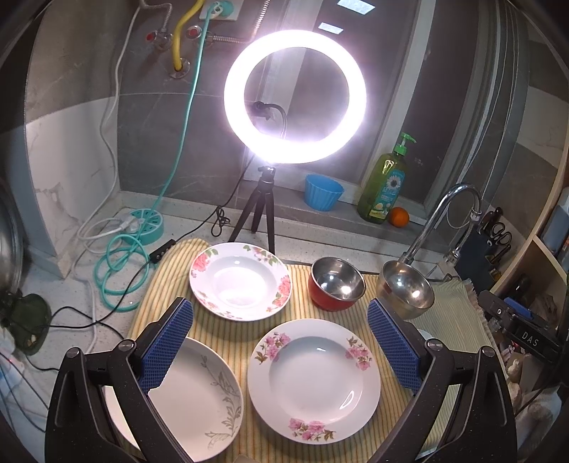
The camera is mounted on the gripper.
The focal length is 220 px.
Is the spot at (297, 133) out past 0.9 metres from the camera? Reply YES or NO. NO
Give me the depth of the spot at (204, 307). 32.5 centimetres
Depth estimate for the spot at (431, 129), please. 56.1 centimetres
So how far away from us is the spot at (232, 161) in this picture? 48.0 centimetres
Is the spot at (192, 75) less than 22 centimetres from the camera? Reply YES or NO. NO
